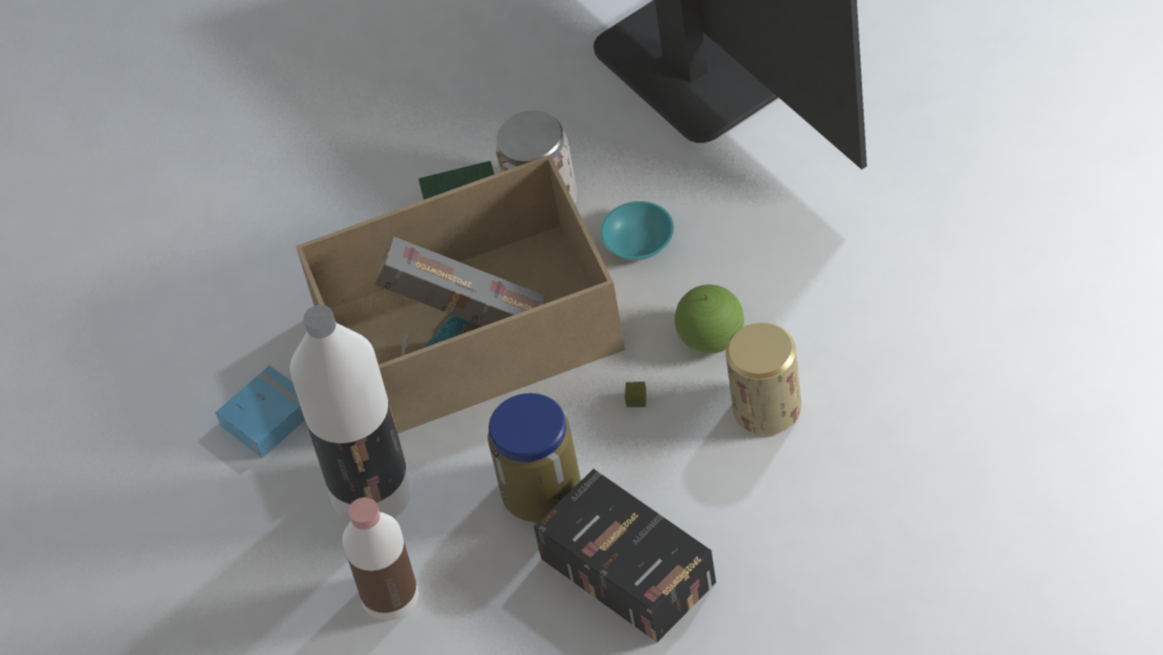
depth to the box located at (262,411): 3.2 m
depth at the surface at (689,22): 3.4 m
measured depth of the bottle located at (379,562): 3.0 m
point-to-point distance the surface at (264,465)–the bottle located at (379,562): 0.3 m
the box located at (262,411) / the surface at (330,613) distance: 0.3 m
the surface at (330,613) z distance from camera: 3.1 m
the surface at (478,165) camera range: 3.4 m
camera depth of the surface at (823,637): 3.0 m
